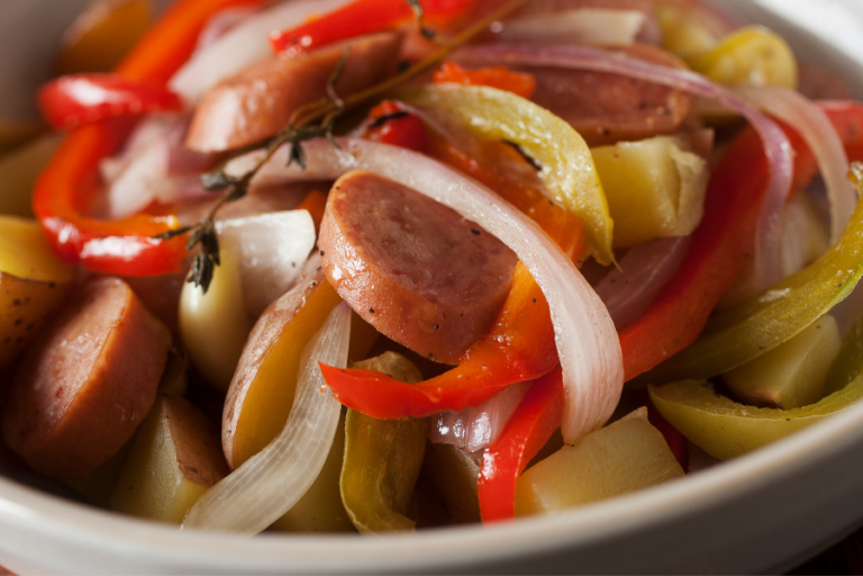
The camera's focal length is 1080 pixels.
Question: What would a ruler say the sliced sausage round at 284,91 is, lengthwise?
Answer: 45 millimeters

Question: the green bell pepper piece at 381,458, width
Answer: 12 millimeters

